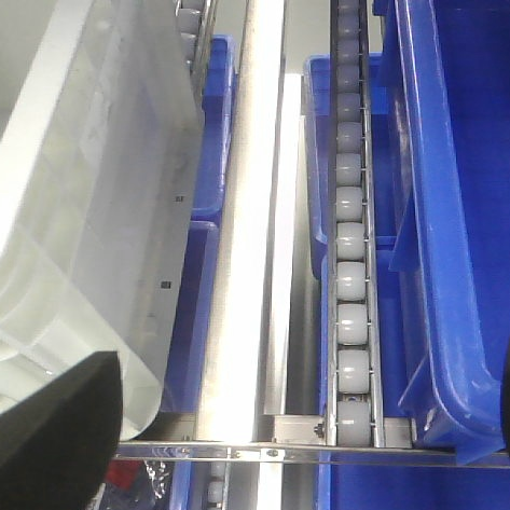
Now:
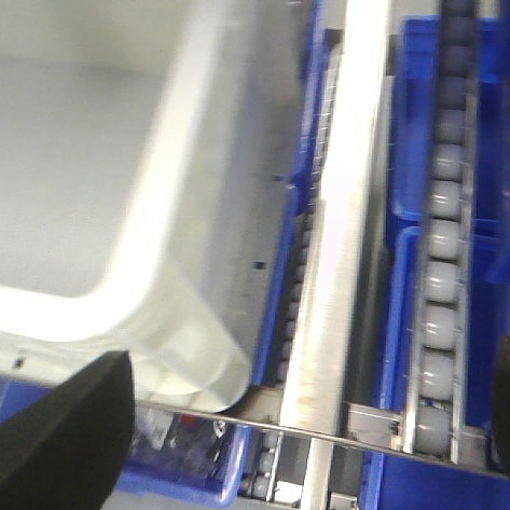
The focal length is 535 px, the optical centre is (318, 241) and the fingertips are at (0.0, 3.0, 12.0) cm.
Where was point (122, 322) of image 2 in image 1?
out of view
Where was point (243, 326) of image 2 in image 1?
[152, 348]
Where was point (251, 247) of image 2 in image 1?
[155, 267]
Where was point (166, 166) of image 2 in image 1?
[22, 147]
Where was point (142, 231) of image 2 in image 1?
out of view
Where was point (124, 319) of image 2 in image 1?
out of view
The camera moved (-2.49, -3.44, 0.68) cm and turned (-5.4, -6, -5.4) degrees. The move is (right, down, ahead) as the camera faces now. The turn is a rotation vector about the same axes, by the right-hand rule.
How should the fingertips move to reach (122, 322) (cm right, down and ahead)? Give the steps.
Same point in image 1: out of view, so can't triangulate
Depth by eye ≈ 17.0 cm
Right of the camera = (x − centre x) × depth ÷ focal length = (122 − 318) × 17.0 ÷ 535 = -6.2 cm
Down from the camera = (y − centre y) × depth ÷ focal length = (322 − 241) × 17.0 ÷ 535 = 2.6 cm
From the fingertips = (right, down, depth) − fingertips = (-6.2, 2.6, 17.0) − (0.0, 3.0, 12.0) = (-6.2, -0.4, 5.0) cm
Between the fingers? no
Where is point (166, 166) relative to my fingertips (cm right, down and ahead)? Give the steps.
Same point in image 1: (22, 147)
Lens distortion: small
Without the rotation = (22, 147) rotated by (5.4, 6, 5.4) degrees = (98, 76)
Shift in y = 76 − 166 = -90 px
Pixels from centre = 76 − 241 = -165 px
Depth = (focal length × move down − pixels from centre × move ahead) ÷ shift = (535 × (-3.44) − (-165) × 0.68) ÷ (-90) = (-1840.4 − (-112.2)) ÷ (-90) = -1728.2 ÷ (-90) = 19.2 cm
Right of the camera = (x − centre x) × depth ÷ focal length = (166 − 318) × 19.2 ÷ 535 = -5.5 cm
Down from the camera = (y − centre y) × depth ÷ focal length = (166 − 241) × 19.2 ÷ 535 = -2.7 cm
From the fingertips = (right, down, depth) − fingertips = (-5.5, -2.7, 19.2) − (0.0, 3.0, 12.0) = (-5.5, -5.7, 7.2) cm
Between the fingers? no
